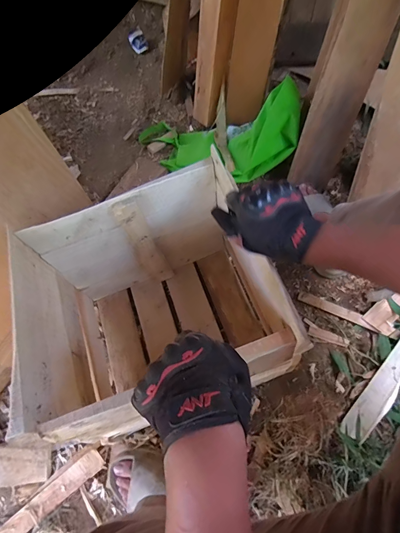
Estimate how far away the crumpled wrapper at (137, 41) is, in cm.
150.8
